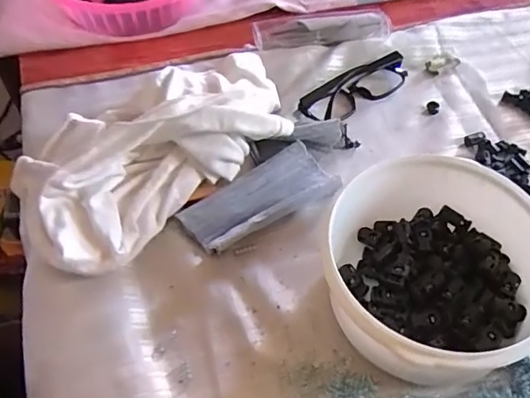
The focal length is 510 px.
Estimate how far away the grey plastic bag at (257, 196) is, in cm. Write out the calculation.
Edge pixels: (195, 241), (319, 165)
True size: about 12.2 cm
Apparent size = sqrt((319 - 195)^2 + (241 - 165)^2) = 145 px
Distance = focal length * true size / apparent size = 510 * 12.2 / 145 = 42.9 cm
